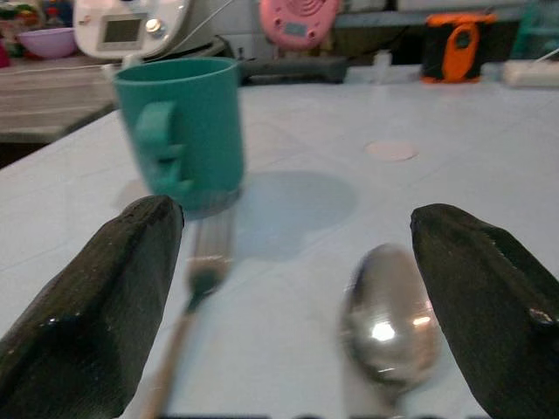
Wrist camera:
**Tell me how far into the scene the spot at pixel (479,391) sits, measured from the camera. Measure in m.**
0.072 metres

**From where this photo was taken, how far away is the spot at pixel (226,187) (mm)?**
239 millimetres

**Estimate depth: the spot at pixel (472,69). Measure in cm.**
48.2 centimetres

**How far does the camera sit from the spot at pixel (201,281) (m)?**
0.189 metres

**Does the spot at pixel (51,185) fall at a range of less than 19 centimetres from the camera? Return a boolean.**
false

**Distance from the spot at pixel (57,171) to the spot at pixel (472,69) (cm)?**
52.0 centimetres

